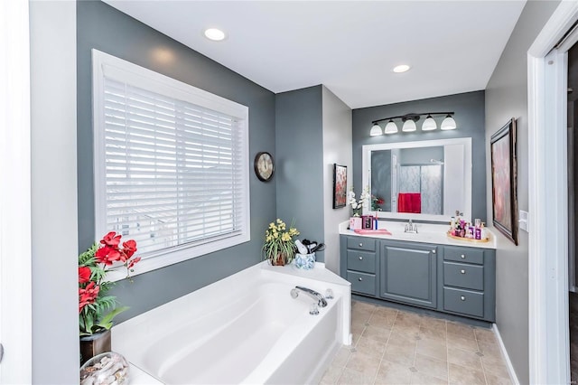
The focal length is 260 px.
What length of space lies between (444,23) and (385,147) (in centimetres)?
192

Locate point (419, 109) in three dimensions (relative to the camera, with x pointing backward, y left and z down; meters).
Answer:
(-3.47, -1.72, -1.09)

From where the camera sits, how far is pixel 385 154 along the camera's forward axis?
3.68 metres

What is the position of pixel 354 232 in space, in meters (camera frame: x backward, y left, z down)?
(-3.37, -0.84, 0.51)

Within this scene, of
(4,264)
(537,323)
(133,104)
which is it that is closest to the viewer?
(4,264)

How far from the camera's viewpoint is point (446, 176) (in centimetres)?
333

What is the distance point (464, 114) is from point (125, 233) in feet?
12.3

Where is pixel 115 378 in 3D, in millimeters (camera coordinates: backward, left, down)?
(-1155, 762, 814)

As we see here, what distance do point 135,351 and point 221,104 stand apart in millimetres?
1991

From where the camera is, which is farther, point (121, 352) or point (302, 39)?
point (302, 39)

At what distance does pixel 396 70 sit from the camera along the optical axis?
2600 mm

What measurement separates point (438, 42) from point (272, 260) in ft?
8.35

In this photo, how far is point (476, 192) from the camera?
316 centimetres

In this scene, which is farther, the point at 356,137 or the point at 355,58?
the point at 356,137

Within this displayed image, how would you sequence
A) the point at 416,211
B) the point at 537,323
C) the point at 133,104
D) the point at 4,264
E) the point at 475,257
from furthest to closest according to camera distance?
the point at 416,211
the point at 475,257
the point at 133,104
the point at 537,323
the point at 4,264

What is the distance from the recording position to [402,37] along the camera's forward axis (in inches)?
79.1

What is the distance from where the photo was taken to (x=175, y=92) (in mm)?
2010

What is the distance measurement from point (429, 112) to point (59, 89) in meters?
3.69

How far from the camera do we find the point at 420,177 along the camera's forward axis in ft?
11.4

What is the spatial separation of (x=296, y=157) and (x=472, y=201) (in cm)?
219

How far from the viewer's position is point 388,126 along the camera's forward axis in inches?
141

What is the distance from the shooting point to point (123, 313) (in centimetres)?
169

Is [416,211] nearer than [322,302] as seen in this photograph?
No
